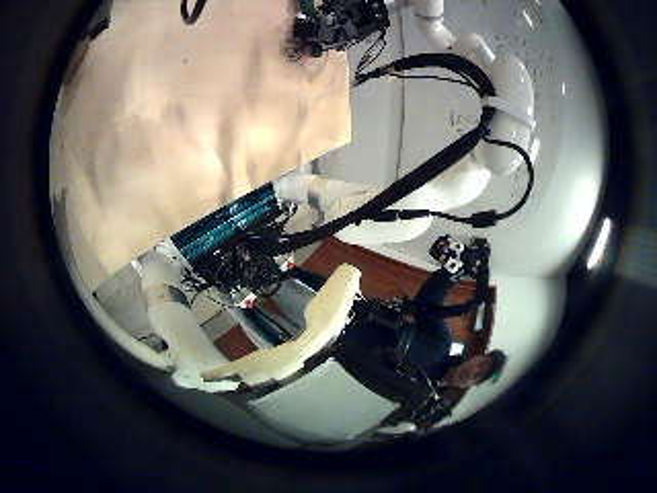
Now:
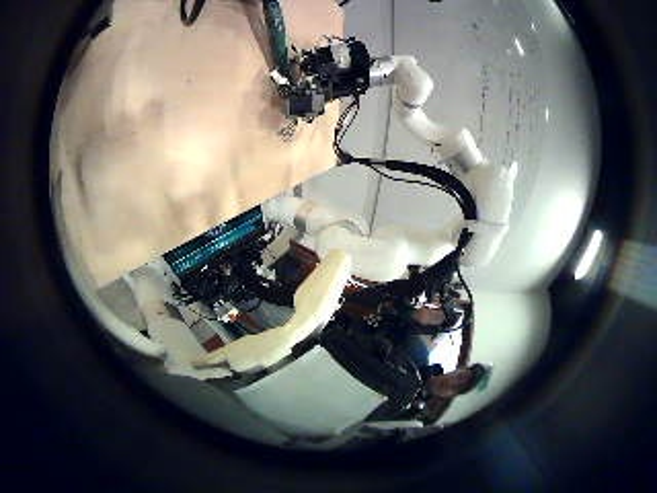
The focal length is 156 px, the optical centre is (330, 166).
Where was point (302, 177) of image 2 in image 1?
[318, 152]
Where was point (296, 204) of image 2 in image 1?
[310, 180]
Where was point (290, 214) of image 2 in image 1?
[304, 192]
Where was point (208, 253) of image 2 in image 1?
[220, 236]
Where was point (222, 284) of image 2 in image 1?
[238, 269]
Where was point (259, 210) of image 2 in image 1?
[272, 189]
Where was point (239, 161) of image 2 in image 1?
[246, 134]
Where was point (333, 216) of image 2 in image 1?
[350, 188]
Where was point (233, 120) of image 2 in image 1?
[236, 92]
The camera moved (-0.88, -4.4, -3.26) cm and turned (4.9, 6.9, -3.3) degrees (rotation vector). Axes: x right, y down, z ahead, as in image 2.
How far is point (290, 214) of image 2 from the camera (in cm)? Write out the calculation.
Same point in image 1: (304, 192)
Lens distortion: small
Without the rotation = (304, 192) rotated by (-4.9, -6.9, 3.3) degrees = (282, 205)
Shift in y = 205 - 214 = -9 px, too small to triangulate
Depth: about 44.0 cm
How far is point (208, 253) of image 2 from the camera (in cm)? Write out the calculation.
Same point in image 1: (220, 236)
Lens distortion: too large to triangulate
Depth: about 31.5 cm
